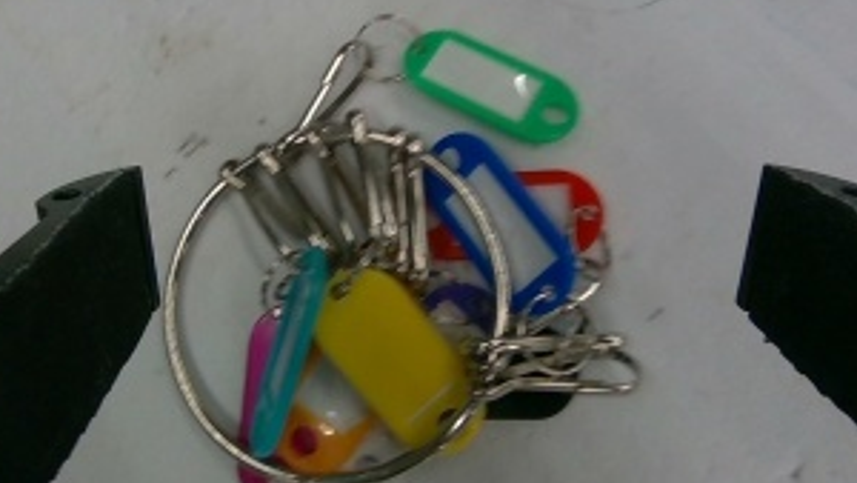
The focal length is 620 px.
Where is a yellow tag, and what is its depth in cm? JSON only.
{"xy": [381, 344], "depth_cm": 14.1}
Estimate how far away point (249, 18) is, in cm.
18.4
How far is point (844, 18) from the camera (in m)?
0.157
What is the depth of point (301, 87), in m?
0.175
